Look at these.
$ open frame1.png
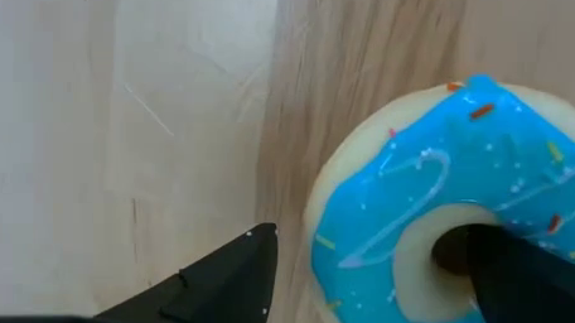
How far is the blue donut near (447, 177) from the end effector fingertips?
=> Something like 1.4 inches.
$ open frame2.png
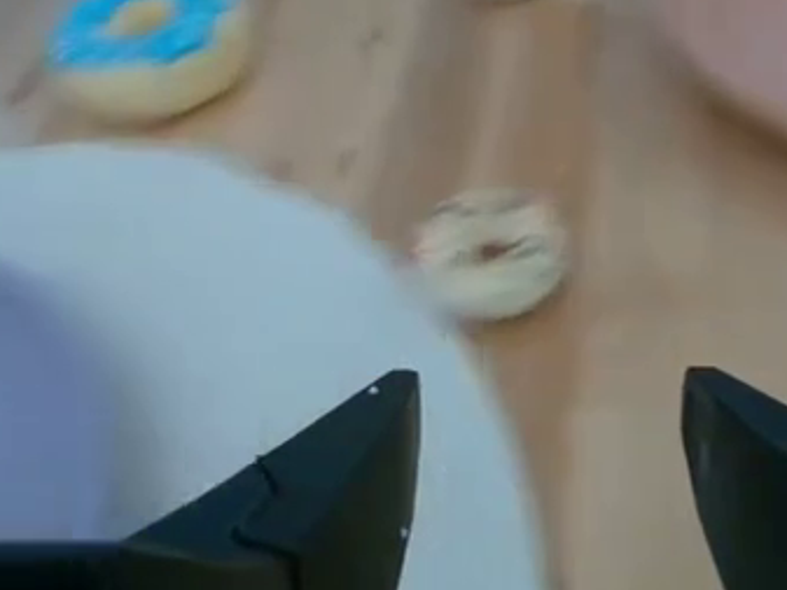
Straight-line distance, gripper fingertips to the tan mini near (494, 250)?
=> 5.2 inches away.
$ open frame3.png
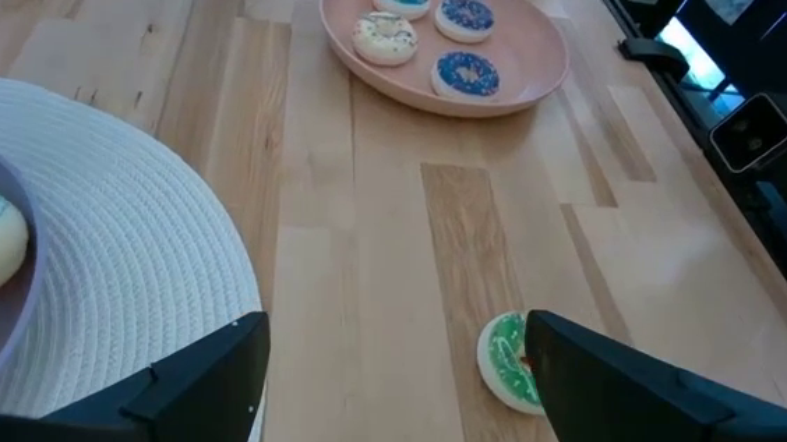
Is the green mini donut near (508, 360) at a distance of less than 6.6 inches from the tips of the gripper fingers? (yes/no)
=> yes
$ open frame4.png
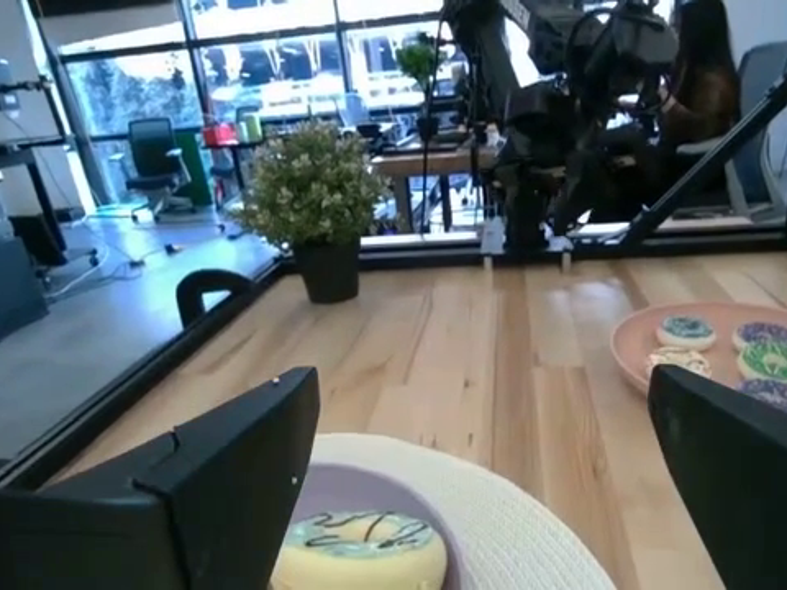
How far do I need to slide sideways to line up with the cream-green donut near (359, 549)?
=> Roughly 1.8 inches left.
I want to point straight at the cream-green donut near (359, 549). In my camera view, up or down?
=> Go down.
